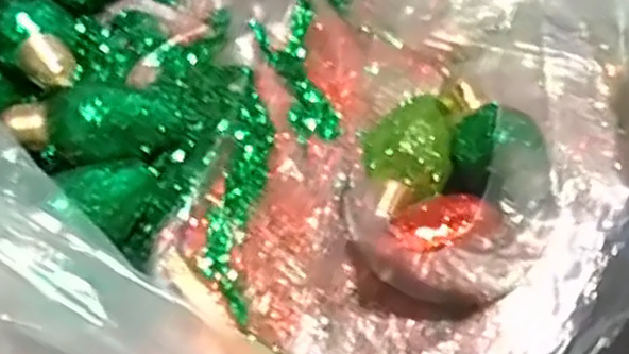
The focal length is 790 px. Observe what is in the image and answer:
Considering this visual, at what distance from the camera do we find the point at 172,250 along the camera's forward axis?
18.36 inches

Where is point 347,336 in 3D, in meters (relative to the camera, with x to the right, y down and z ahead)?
(0.020, 0.089, 0.443)

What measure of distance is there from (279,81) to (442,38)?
109 mm

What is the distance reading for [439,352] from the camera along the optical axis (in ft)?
1.412

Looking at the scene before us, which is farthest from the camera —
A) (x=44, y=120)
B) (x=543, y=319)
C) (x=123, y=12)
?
(x=123, y=12)

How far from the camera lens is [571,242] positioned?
0.442 m

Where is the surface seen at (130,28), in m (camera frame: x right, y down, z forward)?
(-0.118, -0.098, 0.554)

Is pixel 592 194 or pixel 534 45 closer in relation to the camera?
pixel 592 194

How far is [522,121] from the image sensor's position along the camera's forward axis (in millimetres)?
441

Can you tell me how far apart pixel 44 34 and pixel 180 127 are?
0.100 metres

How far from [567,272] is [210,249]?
206mm

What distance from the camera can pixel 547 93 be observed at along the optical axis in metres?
0.487

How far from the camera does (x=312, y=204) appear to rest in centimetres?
47.9

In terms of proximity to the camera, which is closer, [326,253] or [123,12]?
[326,253]

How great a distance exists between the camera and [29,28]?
1.665 feet

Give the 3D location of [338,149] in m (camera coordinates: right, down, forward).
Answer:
(0.016, -0.017, 0.491)

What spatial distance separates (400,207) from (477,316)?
7.9 centimetres

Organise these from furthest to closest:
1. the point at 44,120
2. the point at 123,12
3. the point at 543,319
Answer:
the point at 123,12 > the point at 44,120 > the point at 543,319

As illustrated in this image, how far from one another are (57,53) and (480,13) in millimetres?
258

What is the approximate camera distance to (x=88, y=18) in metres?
0.563

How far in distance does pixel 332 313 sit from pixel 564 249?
0.138 m

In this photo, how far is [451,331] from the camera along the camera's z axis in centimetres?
43.5

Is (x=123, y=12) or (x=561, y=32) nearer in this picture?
(x=561, y=32)
